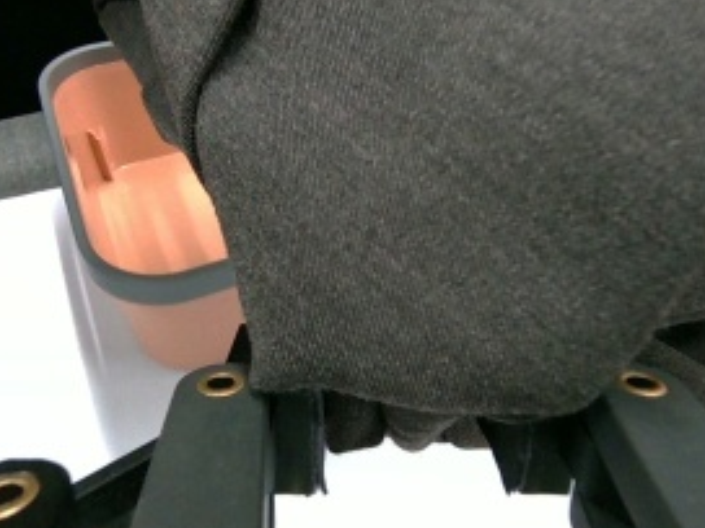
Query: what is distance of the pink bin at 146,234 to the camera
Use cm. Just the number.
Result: 35.1
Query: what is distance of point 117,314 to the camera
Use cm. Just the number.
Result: 31.5
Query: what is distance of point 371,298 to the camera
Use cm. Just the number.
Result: 6.7
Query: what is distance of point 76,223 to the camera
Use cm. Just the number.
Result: 24.2
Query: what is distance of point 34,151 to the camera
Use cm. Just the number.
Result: 129.3
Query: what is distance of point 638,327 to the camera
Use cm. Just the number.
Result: 6.1
